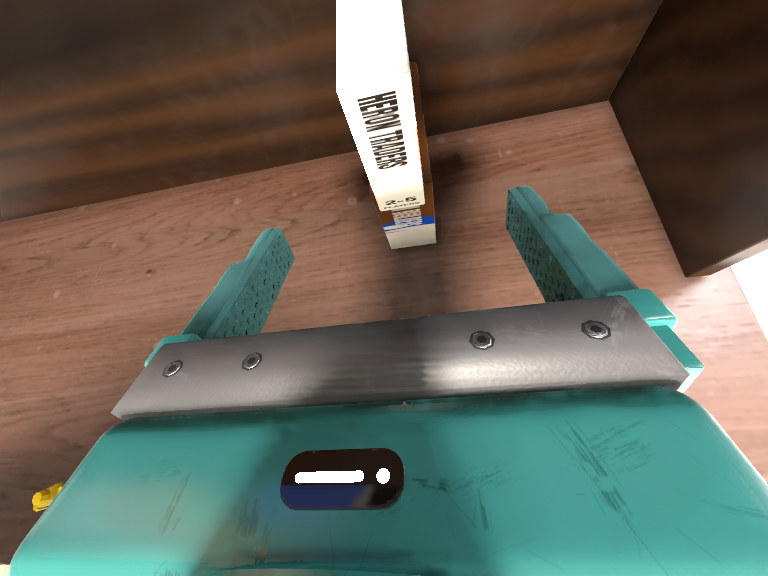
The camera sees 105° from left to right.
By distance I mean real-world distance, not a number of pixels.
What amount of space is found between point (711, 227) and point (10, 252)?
0.86 metres

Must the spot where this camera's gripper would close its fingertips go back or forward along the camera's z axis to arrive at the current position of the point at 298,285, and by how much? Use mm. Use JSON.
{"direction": "forward", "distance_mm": 189}

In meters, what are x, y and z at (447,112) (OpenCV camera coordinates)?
(0.072, -0.200, 0.339)

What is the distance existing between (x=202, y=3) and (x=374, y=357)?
1.080ft

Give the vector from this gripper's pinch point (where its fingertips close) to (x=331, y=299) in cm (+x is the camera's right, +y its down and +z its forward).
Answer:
(-6.1, 4.3, 17.5)

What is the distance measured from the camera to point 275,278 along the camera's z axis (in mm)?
140

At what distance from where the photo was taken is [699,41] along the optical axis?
22.4cm

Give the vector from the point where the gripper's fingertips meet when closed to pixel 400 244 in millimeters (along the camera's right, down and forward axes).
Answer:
(14, -16, 170)

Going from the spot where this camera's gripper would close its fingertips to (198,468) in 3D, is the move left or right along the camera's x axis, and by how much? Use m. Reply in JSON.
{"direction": "left", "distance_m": 0.035}

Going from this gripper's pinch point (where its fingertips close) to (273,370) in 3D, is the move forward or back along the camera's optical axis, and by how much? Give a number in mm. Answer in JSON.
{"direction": "back", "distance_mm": 85}

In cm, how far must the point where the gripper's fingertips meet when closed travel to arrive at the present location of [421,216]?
13.0

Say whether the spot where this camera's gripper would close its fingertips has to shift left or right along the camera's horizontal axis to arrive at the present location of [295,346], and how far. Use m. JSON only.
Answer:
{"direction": "left", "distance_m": 0.024}

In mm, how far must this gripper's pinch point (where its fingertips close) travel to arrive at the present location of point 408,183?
66

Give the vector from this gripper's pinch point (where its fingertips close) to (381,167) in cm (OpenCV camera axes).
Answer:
(-0.5, -4.4, 3.5)

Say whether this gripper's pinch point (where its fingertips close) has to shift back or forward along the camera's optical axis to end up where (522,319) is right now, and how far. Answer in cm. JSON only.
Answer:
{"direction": "back", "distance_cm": 8.8}

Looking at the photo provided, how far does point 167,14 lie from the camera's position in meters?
0.24

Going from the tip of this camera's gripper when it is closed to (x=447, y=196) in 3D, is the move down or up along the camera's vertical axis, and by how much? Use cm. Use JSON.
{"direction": "up", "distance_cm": 7.3}

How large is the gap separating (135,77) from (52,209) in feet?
1.11

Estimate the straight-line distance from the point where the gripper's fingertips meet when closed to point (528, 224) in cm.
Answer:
6.3

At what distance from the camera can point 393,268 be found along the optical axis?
32.2cm
